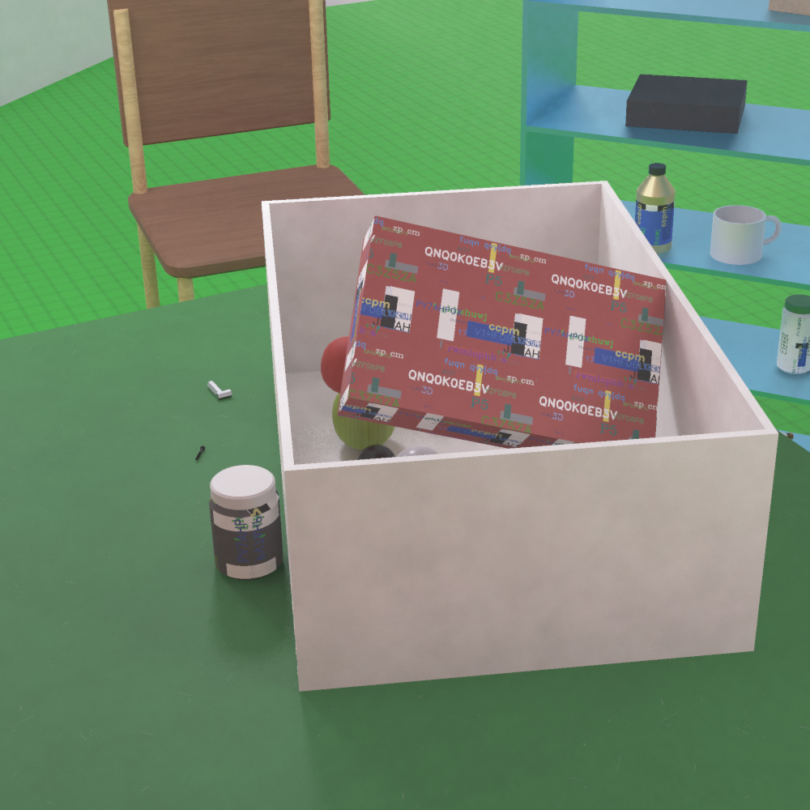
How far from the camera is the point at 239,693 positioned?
1278 mm

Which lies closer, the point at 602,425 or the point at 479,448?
the point at 602,425

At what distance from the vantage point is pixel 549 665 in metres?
1.296

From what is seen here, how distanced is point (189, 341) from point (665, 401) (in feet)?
2.148

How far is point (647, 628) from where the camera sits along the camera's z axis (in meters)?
1.289

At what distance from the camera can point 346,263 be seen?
1.737 m

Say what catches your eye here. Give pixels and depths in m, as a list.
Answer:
- jar (245, 522): 1.387 m

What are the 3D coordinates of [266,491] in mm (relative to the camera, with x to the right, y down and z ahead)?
(-129, 80, 1388)

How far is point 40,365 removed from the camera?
1.834 meters

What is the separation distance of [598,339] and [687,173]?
3.014 metres

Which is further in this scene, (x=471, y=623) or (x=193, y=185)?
(x=193, y=185)

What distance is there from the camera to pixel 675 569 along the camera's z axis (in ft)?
4.143

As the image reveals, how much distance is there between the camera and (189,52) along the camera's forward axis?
2.875 metres

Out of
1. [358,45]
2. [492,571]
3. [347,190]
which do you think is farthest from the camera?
[358,45]

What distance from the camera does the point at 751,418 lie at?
1.250m

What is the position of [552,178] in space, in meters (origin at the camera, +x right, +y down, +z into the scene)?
(0.277, -0.426, 2.815)

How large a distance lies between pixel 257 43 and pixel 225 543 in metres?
1.730

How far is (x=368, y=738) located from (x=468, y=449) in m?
0.473
